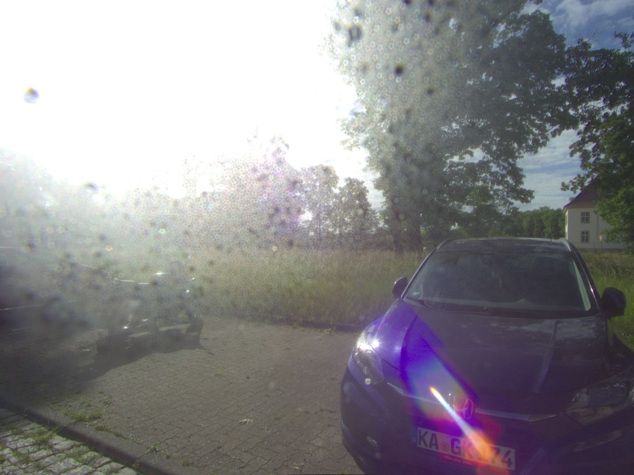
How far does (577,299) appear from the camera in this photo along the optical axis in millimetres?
3772

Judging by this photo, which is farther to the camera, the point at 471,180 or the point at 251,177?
the point at 251,177

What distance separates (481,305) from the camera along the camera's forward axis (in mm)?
3939

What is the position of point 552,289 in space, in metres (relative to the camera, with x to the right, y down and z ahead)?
(2.29, 0.48, 3.71)

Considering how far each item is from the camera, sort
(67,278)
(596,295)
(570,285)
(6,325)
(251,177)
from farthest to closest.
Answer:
(251,177), (67,278), (6,325), (570,285), (596,295)

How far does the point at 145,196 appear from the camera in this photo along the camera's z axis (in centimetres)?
8056

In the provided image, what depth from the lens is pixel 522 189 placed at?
25.4 metres

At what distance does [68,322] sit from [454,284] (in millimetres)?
7149

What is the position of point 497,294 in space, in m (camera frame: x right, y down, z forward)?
(2.15, 0.66, 4.54)

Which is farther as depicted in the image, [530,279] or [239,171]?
[239,171]

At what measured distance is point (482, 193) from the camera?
96.6 feet

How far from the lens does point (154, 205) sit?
76.1m

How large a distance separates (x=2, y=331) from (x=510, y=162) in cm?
2557

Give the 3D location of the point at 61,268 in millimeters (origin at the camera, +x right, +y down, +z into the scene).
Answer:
(-5950, 700, 9251)

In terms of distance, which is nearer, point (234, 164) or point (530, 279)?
point (530, 279)

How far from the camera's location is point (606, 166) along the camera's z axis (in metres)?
39.7

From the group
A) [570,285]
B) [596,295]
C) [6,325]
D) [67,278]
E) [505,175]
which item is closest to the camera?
[596,295]

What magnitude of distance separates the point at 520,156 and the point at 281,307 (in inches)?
1057

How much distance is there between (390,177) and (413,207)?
220cm

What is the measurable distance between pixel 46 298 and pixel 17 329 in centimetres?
207

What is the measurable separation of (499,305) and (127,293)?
18.4ft

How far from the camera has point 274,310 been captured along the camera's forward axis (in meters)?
7.98

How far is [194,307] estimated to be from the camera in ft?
25.5
